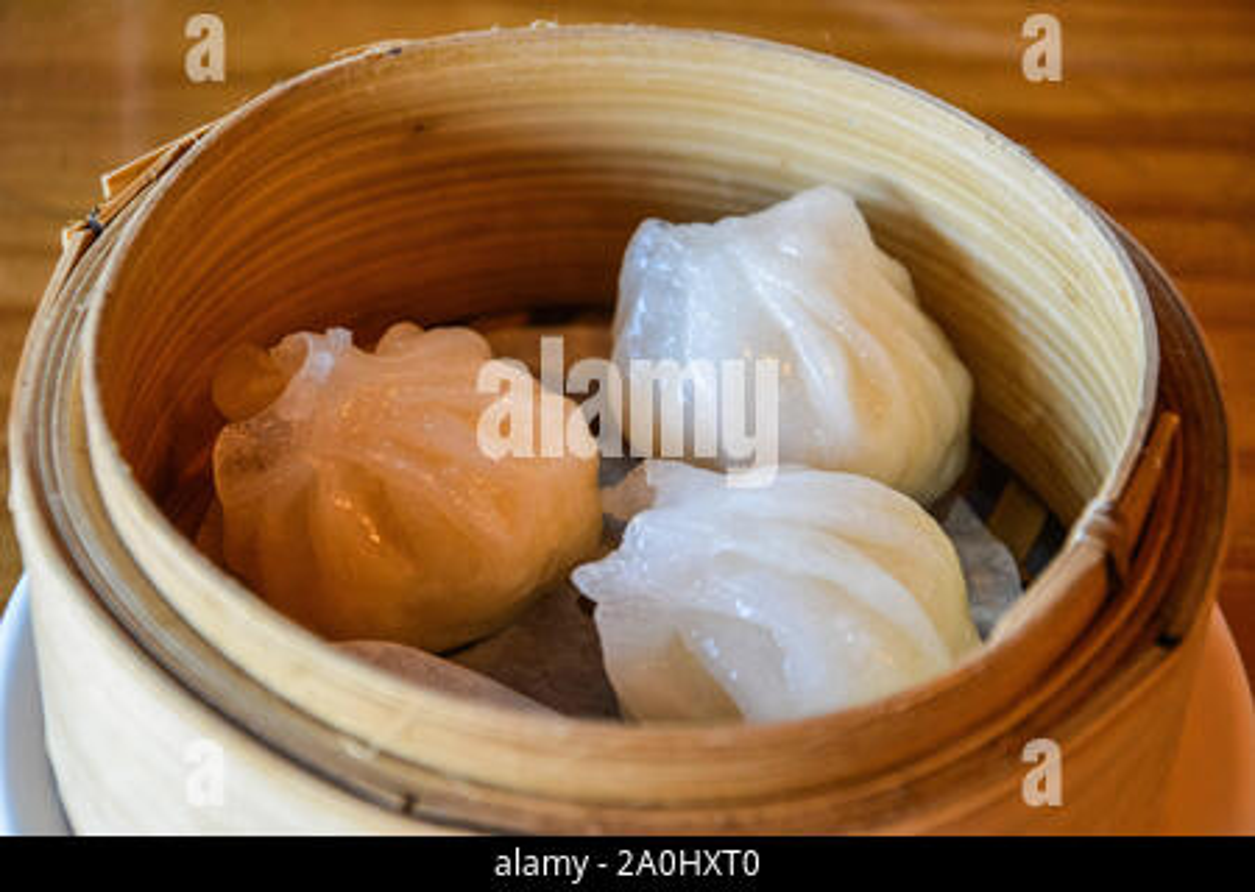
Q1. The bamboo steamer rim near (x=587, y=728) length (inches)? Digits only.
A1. 4.5

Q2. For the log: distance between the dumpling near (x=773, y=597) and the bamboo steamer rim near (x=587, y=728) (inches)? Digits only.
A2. 3.0

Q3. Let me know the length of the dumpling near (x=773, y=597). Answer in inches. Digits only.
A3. 2.1

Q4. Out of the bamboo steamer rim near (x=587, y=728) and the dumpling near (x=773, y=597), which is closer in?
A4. bamboo steamer rim

